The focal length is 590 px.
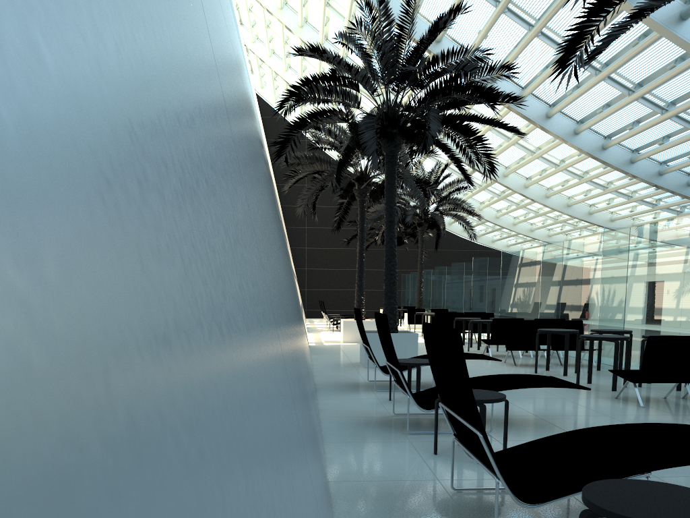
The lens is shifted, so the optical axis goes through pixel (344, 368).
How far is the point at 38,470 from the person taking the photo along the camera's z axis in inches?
8.6

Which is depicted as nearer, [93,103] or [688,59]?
[93,103]

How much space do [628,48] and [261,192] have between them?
13.1 m

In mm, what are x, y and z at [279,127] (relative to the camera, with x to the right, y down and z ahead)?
(-3810, -14126, 34426)

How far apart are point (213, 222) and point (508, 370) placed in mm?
10338

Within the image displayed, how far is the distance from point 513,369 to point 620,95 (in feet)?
29.4

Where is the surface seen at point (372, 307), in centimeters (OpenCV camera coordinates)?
(172, -376, 3608)

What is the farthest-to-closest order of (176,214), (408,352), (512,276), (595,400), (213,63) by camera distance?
(512,276) → (408,352) → (595,400) → (213,63) → (176,214)

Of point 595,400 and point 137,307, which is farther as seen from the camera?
point 595,400

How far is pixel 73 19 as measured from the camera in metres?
0.39

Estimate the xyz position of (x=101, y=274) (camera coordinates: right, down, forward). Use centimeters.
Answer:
(-14, -5, 34)

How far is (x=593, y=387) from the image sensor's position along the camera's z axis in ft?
28.8

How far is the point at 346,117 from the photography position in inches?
423

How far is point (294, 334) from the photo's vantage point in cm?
393

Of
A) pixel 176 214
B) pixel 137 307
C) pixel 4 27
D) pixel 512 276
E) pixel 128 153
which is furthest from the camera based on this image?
pixel 512 276

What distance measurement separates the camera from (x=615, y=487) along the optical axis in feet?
8.20

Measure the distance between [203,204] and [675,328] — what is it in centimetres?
1047

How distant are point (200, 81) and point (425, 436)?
4679mm

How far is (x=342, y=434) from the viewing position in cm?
566

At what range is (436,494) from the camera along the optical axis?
13.0ft

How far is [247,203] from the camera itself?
6.34ft

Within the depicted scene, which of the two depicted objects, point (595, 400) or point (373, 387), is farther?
point (373, 387)

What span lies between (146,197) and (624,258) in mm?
12026
